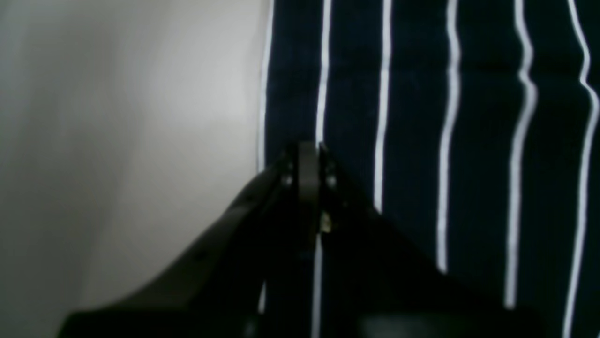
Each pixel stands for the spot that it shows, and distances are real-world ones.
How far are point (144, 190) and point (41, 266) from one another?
7.6 centimetres

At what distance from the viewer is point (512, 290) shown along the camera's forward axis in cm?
12.4

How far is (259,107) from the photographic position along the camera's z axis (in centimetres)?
13.5

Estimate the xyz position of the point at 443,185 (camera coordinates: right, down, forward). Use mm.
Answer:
(71, 7, 131)

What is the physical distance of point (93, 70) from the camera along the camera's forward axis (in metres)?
0.13

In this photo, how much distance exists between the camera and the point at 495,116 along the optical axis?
5.03 inches

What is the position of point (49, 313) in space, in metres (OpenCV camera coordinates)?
(-0.143, 0.079, 0.139)

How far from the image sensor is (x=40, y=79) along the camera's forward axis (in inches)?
5.39

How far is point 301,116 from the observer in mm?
137

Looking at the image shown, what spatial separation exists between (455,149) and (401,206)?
0.131 feet

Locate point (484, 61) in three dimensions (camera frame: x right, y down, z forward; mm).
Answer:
(95, -58, 133)

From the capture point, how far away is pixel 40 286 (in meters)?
0.14

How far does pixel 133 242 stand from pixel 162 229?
0.02 meters

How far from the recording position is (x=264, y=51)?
134 millimetres

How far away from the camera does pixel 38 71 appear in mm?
137

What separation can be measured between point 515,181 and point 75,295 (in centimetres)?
23.9

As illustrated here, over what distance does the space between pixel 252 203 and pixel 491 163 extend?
121 mm
